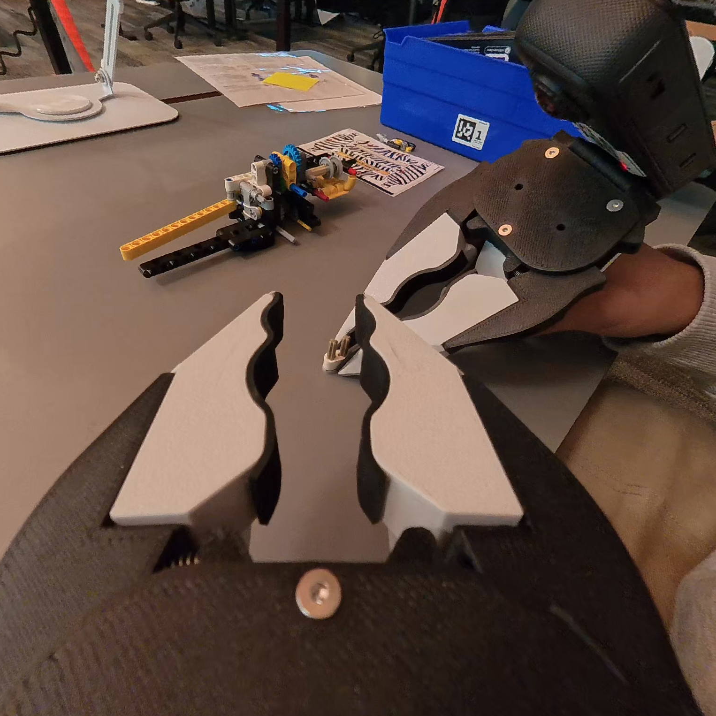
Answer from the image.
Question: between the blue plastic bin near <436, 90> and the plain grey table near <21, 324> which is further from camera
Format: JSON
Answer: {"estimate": "blue plastic bin"}

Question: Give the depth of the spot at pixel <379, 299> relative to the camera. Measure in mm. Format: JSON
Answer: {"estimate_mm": 210}

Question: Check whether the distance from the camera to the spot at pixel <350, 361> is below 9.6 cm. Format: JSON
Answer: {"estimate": false}

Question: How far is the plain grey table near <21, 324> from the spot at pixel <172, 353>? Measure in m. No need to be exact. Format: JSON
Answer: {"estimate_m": 0.09}

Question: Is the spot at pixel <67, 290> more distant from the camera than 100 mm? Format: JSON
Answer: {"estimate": true}

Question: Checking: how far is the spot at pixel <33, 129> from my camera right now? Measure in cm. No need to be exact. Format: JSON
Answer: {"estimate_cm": 36}

